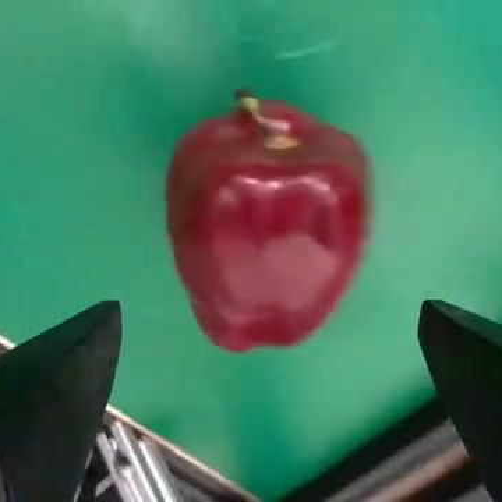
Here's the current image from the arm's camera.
Prompt: would 7cm of forward travel leave the gripper short of the red apple
Reply YES or NO.
Response: NO.

Prompt: In the camera on the hand, the red apple is how much up or down from the gripper center line, in centimeters?
Response: up 1.7

